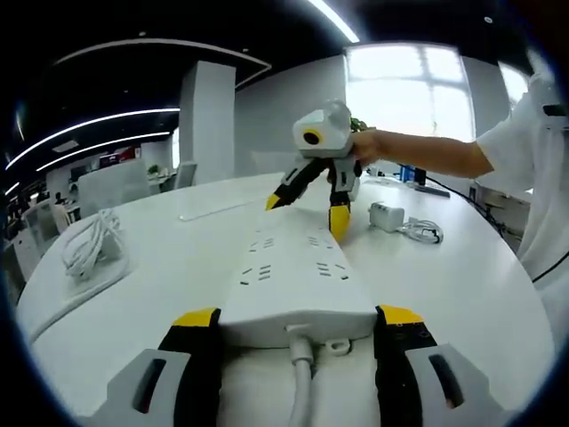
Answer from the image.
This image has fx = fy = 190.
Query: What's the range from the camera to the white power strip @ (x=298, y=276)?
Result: 110 millimeters
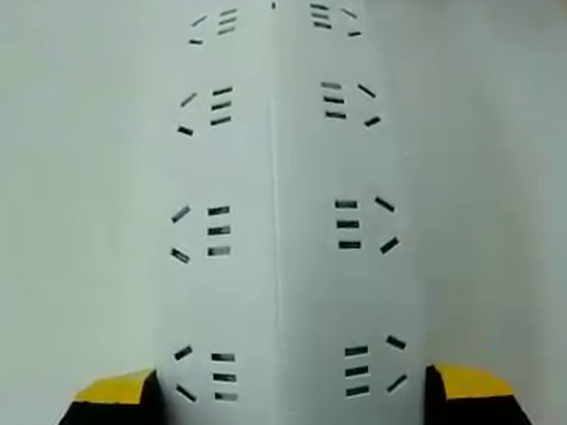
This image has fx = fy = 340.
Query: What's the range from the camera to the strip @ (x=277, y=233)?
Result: 97 millimeters
